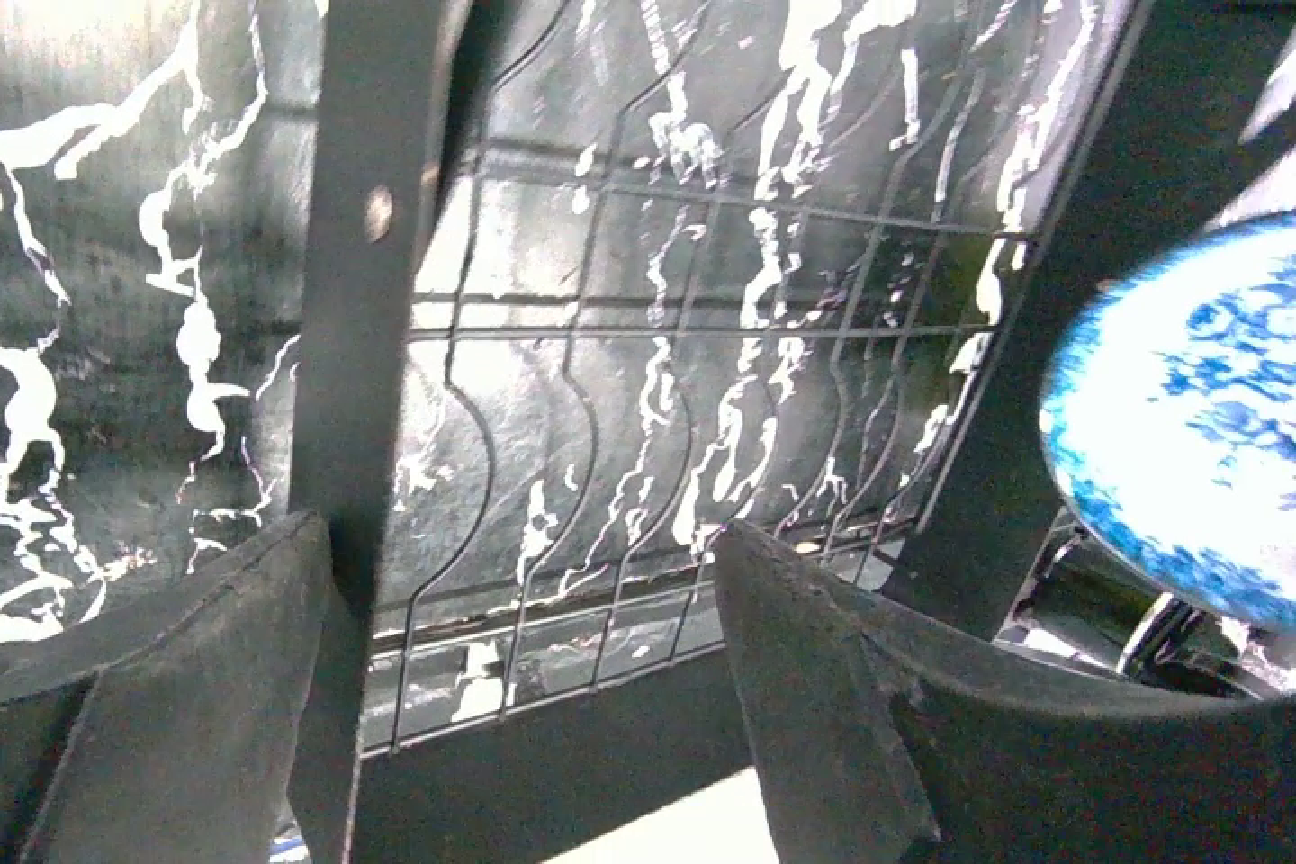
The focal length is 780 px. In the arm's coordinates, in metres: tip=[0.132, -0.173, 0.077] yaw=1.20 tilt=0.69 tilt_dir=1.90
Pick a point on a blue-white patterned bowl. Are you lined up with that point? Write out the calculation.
Blue-white patterned bowl: pixel (1174, 400)
Where the gripper would land if lowered straight down: (388, 413)
Gap right in the image ≈ 0.198 m
Gap up in the image ≈ -0.005 m
Image right, in the arm's axes = (cos(yaw), sin(yaw)) = (cos(1.20), sin(1.20)) = (0.362, 0.932)
Image up, in the arm's axes = (-sin(yaw), cos(yaw)) = (-0.932, 0.362)
Move = gap right × image right + gap up × image up = 0.198 × (0.362, 0.932) + (-0.005) × (-0.932, 0.362) = (0.076, 0.183) m
Goal = tip + move = (0.132, -0.173) + (0.076, 0.183) = (0.208, 0.010) m
Distance to move = √(0.076² + 0.183²) = 0.198 m
Lined up (within 0.02 m)? 0.198 ≥ 0.02, so no
